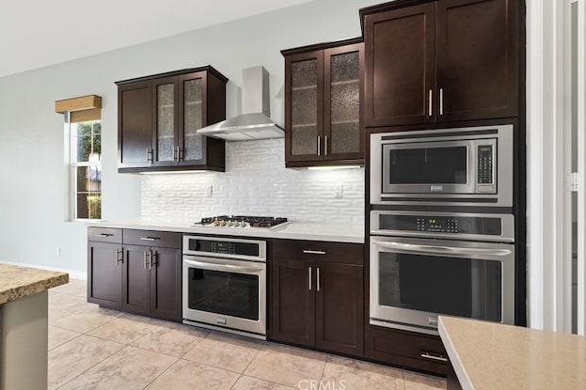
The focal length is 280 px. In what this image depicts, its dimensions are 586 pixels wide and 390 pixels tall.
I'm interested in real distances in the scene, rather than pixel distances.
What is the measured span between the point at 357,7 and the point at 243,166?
6.34 ft

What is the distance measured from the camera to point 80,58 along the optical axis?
3.93m

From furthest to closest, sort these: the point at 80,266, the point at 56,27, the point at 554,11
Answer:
the point at 80,266
the point at 56,27
the point at 554,11

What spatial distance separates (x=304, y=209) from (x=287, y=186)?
294 millimetres

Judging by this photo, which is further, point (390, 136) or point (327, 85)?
point (327, 85)

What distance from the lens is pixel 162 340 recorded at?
7.80ft

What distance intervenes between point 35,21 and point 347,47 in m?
3.43

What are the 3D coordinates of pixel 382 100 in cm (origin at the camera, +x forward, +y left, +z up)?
(193, -62, 66)

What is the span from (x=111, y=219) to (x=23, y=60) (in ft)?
8.74

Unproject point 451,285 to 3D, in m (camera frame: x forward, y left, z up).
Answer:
(1.78, -1.01, -0.57)

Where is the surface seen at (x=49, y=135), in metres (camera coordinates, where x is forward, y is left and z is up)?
(4.15, 3.59, 0.87)

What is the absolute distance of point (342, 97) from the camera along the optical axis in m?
2.34

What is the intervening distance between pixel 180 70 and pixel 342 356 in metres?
3.20

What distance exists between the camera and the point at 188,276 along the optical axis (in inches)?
98.2

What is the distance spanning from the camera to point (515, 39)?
164 centimetres

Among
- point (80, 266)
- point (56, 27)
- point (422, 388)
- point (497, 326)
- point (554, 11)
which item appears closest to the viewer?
point (497, 326)

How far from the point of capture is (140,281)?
2.71 meters

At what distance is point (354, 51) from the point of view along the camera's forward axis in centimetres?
228

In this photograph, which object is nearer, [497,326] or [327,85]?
[497,326]

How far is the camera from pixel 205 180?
10.7 ft

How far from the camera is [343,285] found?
6.72ft

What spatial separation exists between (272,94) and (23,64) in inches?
157

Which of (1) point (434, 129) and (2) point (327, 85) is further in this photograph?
(2) point (327, 85)
